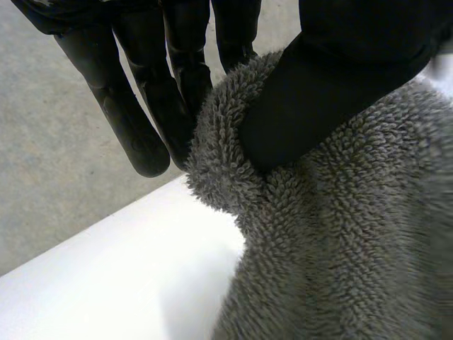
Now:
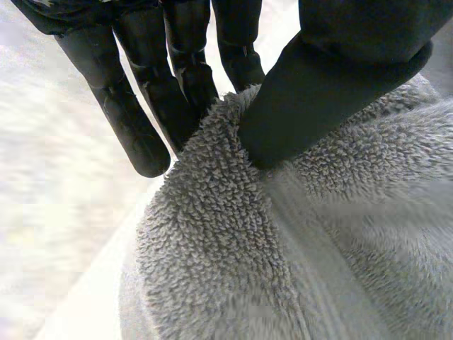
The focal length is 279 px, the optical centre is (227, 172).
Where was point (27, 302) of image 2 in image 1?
[4, 238]
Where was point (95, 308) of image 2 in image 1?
[57, 272]
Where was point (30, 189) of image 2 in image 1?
[55, 136]
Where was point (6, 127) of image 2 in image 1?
[61, 73]
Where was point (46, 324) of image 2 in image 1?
[10, 267]
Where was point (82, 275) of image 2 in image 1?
[64, 236]
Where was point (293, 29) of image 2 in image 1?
hidden
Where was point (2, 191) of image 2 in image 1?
[31, 128]
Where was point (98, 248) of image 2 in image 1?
[90, 217]
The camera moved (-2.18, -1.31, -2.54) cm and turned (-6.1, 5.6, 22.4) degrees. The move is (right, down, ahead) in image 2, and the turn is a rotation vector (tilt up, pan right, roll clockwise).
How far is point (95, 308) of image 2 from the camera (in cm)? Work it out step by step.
Match in image 1: (57, 272)
Lens distortion: small
With the camera's turn undone = (57, 272) rotated by (6.1, -5.6, -22.4) degrees = (74, 307)
Parallax in x = 74 - 95 = -21 px
Pixels from centre = 74 - 227 = -153 px
Depth = (focal length * move right - pixels from centre * move ahead) / parallax = (279 * (-2.18) - (-153) * (-2.54)) / (-21) = (-608.22 - 388.62) / (-21) = -996.84 / (-21) = 47.5 cm
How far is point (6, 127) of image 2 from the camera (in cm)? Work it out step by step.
Match in image 1: (61, 73)
Lens distortion: small
With the camera's turn undone = (61, 73) rotated by (6.1, -5.6, -22.4) degrees = (-19, 116)
Parallax in x = -19 - 6 = -25 px
Pixels from centre = -19 - 227 = -246 px
Depth = (focal length * move right - pixels from centre * move ahead) / parallax = (279 * (-2.18) - (-246) * (-2.54)) / (-25) = (-608.22 - 624.84) / (-25) = -1233.06 / (-25) = 49.3 cm
